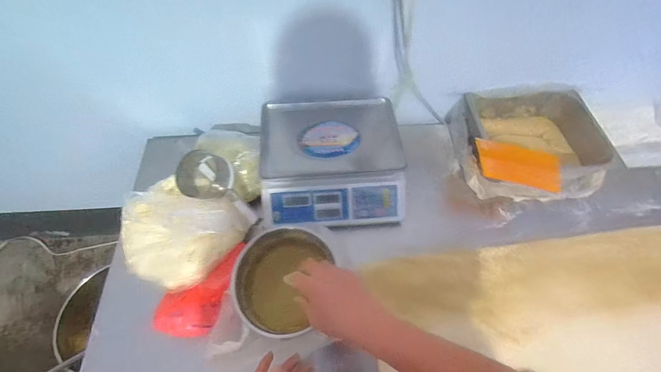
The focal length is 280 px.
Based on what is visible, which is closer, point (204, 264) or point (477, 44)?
point (204, 264)

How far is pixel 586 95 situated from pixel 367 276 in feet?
2.661

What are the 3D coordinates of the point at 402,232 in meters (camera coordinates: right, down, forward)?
(0.175, 0.113, 0.681)

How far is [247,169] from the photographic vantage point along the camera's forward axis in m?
0.629

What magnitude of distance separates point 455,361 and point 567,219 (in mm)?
565

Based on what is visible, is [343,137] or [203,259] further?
[343,137]

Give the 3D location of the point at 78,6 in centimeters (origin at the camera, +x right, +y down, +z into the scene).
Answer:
(-52.4, -37.2, 58.8)

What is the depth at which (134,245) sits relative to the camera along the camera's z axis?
593mm

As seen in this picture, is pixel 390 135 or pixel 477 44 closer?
pixel 390 135

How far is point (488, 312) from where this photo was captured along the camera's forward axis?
0.578 meters

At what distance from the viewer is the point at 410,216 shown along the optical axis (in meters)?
0.692

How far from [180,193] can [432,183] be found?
60.6 cm

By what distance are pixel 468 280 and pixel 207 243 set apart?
55.4 centimetres

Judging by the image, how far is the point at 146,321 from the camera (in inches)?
23.61

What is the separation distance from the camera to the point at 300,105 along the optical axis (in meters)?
0.762

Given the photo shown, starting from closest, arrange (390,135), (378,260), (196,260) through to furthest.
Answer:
(196,260), (378,260), (390,135)

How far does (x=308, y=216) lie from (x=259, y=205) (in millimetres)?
113

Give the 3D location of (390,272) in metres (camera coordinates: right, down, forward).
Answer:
(0.138, 0.198, 0.649)

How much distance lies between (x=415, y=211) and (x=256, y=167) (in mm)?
397

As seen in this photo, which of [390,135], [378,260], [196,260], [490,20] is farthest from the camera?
[490,20]

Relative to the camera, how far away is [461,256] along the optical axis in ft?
2.111

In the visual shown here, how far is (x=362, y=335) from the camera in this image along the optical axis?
0.384 metres

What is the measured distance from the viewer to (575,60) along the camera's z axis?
0.781 meters
